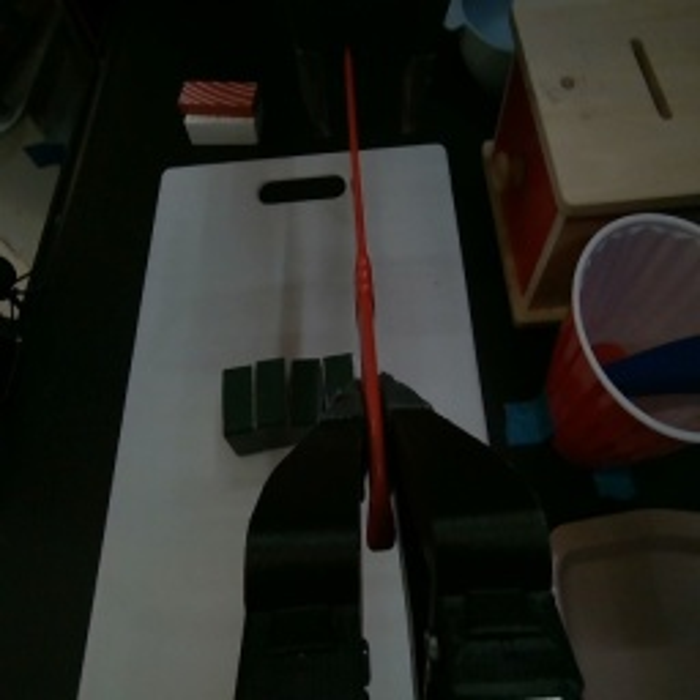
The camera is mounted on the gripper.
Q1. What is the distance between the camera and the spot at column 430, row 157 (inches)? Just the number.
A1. 16.1

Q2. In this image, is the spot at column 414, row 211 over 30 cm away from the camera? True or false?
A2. true

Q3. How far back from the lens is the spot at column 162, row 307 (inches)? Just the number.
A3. 14.2

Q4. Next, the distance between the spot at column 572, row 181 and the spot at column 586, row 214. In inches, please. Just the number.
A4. 0.7

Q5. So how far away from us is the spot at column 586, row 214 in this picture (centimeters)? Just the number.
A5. 25.0

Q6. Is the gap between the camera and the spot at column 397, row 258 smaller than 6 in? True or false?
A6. false

